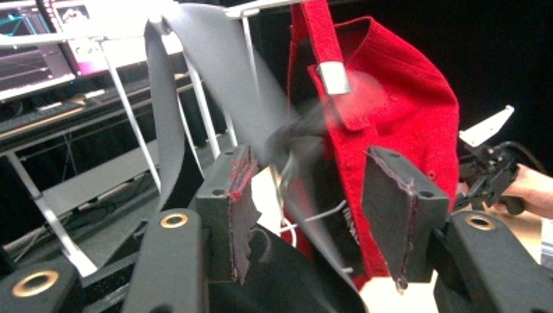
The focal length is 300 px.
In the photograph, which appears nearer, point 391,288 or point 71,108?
point 391,288

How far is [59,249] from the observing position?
1.698 metres

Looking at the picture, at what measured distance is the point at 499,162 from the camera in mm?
460

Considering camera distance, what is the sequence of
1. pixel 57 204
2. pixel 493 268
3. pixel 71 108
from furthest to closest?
1. pixel 57 204
2. pixel 71 108
3. pixel 493 268

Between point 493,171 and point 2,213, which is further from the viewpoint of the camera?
point 2,213

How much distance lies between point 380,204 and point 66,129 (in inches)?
47.22

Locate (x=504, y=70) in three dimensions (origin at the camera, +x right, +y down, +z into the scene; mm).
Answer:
(802, -302, 1049)

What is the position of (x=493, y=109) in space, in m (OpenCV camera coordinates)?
(0.822, -0.177, 1.129)

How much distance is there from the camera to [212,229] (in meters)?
0.076

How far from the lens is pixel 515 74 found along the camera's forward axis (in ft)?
3.393

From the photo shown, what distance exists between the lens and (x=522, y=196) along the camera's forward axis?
0.465m

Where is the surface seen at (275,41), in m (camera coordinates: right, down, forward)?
(-0.003, -0.591, 1.563)

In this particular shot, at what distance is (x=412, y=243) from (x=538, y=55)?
4.160 feet

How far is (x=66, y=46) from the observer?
1451 mm

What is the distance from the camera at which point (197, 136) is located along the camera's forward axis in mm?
2626

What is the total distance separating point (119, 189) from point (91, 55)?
1.028m

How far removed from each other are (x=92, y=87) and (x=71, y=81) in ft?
0.474

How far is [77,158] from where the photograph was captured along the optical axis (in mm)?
1909

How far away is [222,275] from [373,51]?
0.232m

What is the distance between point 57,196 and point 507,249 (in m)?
1.883

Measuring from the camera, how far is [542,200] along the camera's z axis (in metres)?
0.453

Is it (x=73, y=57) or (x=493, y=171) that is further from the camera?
(x=73, y=57)

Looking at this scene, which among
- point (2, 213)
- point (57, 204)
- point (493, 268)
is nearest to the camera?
point (493, 268)
